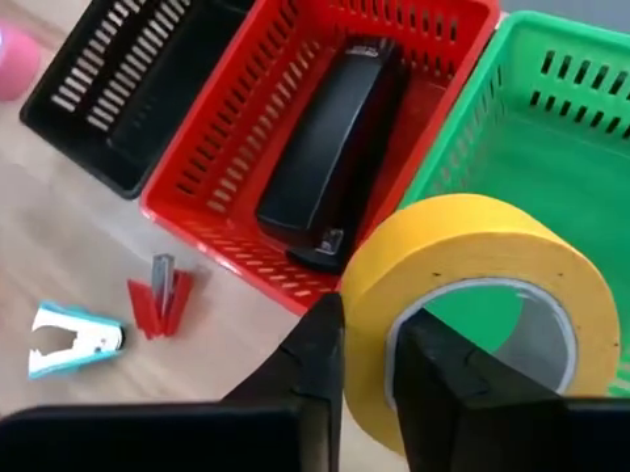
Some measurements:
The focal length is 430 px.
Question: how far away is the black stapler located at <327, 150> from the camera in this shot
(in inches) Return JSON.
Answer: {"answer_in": 7.3}

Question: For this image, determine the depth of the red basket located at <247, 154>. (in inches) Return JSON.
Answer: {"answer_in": 9.6}

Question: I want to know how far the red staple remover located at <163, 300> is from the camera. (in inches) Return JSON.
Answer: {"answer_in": 9.4}

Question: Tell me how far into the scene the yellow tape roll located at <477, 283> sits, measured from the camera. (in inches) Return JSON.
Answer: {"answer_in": 3.4}

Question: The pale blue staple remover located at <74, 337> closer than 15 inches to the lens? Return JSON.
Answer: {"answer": true}

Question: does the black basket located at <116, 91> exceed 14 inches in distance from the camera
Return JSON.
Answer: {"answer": false}

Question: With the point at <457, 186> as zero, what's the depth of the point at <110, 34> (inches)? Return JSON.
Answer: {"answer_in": 2.7}

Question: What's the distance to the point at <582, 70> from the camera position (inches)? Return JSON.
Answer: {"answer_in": 6.8}

